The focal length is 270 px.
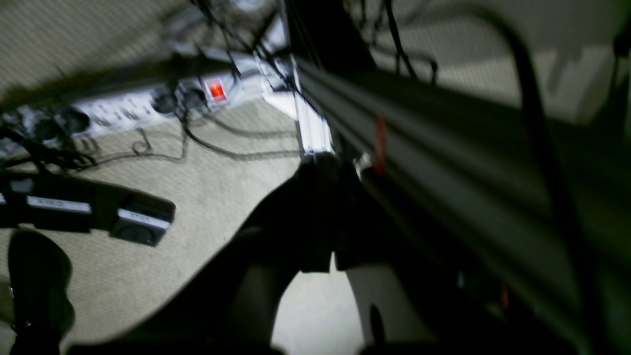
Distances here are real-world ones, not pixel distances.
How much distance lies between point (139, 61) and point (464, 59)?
0.65m

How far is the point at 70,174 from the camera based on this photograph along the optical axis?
1.550 feet

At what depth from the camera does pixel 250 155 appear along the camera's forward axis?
0.56 metres

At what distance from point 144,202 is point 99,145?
131 millimetres

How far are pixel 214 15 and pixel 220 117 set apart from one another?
0.547ft

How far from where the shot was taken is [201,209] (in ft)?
1.94

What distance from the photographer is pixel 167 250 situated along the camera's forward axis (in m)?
0.62

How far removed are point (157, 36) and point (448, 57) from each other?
1.868ft

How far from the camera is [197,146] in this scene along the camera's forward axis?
522 millimetres

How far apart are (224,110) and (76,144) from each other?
0.837ft

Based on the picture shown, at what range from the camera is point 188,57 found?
0.45m

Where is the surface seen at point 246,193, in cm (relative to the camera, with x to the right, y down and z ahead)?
(-16.6, 2.8, 59.9)

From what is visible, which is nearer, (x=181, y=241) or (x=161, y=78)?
(x=161, y=78)

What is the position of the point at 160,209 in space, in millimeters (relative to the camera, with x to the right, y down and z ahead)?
(-330, 60, 551)

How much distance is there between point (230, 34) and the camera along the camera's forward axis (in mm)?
443

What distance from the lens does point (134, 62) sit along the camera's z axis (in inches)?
17.09

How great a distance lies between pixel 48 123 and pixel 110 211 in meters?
0.18

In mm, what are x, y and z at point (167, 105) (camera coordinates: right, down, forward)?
(-263, -129, 458)

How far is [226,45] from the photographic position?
449mm

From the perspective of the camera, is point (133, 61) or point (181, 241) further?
point (181, 241)
